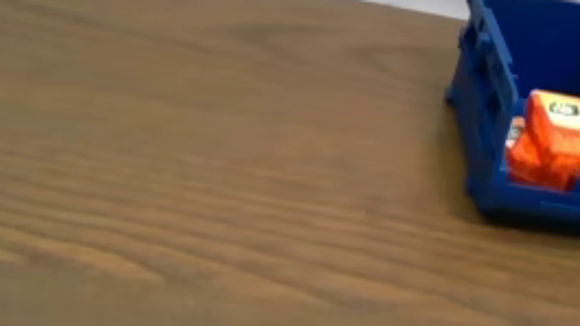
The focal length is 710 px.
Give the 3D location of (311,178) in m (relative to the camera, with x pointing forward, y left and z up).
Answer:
(0.403, -0.013, -0.008)

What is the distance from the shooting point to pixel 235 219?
366mm

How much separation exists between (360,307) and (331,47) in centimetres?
25.9

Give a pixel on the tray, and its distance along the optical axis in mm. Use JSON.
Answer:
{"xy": [563, 208], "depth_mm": 372}

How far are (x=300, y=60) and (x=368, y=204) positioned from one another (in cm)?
16.0

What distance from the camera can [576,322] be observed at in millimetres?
340

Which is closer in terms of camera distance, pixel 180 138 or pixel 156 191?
pixel 156 191

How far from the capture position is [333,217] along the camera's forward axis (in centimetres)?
37.8

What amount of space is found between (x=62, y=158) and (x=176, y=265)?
3.86 inches

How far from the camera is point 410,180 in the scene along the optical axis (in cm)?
41.4

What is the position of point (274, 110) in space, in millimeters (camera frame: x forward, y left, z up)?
(453, 9, 34)

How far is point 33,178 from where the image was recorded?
369 mm

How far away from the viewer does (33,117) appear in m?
0.411

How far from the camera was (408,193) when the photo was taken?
0.404 metres

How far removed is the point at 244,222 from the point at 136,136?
0.293 ft

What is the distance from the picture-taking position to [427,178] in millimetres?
419

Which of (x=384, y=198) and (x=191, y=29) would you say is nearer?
(x=384, y=198)

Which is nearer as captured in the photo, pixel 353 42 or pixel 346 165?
pixel 346 165
